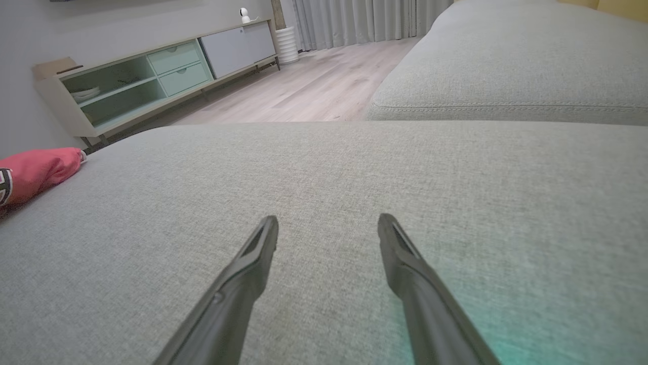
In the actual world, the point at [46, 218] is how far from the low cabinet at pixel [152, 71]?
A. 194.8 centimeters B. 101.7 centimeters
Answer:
A.
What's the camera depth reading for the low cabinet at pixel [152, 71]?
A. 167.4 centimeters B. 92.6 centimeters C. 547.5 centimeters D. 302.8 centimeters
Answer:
A.
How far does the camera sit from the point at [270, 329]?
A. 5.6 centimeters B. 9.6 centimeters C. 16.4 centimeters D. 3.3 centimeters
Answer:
B.
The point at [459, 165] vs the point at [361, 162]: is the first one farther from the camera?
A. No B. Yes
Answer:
A.
